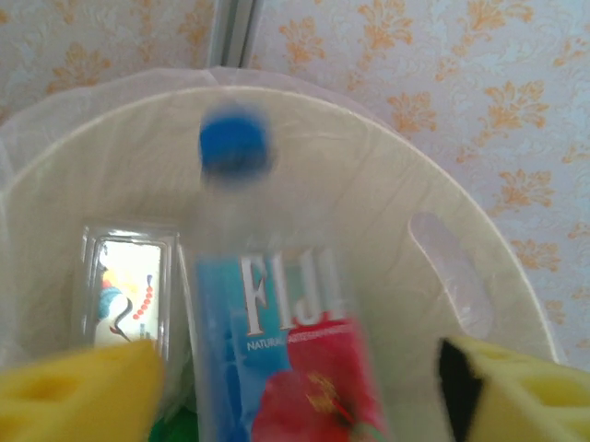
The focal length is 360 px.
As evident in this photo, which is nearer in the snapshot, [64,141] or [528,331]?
[64,141]

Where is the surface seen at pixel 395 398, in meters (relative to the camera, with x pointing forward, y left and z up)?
(0.278, -0.081, -0.136)

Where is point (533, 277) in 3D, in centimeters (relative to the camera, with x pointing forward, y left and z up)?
(43.9, -29.7, -6.8)

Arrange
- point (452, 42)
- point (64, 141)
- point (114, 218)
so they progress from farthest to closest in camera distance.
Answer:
point (452, 42)
point (114, 218)
point (64, 141)

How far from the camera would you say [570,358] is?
0.490 m

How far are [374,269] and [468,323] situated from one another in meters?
0.085

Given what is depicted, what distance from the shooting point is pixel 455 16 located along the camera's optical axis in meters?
0.311

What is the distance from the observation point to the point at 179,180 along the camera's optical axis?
0.812 ft

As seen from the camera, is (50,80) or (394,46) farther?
(394,46)

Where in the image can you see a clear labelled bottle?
[277,331]

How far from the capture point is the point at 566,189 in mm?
355

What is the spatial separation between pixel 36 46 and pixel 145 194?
125 millimetres

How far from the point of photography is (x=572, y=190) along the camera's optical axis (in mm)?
353

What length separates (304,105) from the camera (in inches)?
9.04

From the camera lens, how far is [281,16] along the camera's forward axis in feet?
1.281

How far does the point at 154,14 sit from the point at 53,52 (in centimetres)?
9.8

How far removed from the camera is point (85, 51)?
0.274 meters

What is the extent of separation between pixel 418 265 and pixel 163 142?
0.633ft
